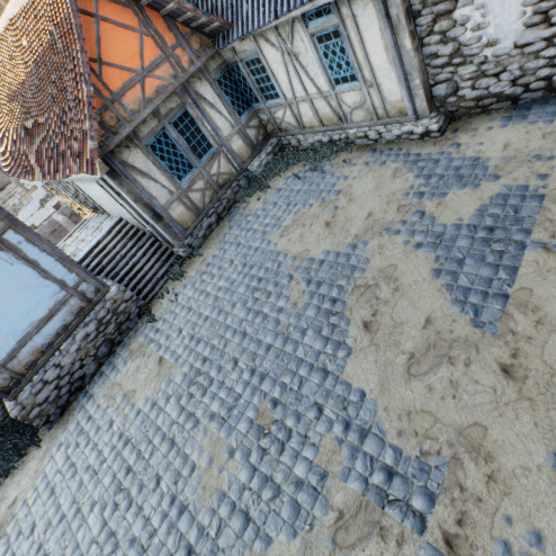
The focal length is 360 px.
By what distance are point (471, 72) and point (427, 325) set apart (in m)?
5.34

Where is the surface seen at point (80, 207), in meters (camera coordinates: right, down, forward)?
(-6.85, -2.48, 12.57)

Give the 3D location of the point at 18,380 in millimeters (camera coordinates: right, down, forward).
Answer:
(-5486, 2153, 7919)

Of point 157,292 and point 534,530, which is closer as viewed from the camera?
point 534,530

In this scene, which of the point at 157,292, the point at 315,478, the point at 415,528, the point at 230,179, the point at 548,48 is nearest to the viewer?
the point at 415,528

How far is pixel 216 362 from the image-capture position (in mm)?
7034

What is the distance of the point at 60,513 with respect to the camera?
6.75m

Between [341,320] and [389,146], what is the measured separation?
4782 millimetres

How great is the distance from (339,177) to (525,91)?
408 centimetres

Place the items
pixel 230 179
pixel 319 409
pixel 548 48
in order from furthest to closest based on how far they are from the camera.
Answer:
pixel 230 179
pixel 548 48
pixel 319 409

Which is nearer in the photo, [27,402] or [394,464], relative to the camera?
[394,464]

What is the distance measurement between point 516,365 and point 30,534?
27.7ft

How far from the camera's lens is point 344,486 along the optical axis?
464cm

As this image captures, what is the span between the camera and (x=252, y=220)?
31.2 ft

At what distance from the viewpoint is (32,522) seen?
6.96 meters

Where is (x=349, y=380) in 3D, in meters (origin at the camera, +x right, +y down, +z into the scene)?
(1.07, 1.52, 5.44)

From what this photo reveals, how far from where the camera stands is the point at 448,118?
7.74m

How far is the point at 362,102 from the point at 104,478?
938 centimetres

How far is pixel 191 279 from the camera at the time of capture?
923 cm

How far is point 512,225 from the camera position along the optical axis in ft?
18.3

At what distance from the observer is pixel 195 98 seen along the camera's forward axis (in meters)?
9.11

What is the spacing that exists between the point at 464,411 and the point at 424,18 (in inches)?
268

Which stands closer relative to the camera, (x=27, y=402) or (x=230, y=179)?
(x=27, y=402)
